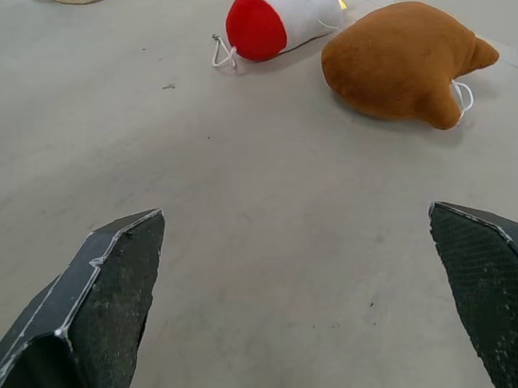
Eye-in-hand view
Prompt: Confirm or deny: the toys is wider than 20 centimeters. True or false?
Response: false

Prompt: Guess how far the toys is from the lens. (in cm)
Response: about 20.9 centimeters

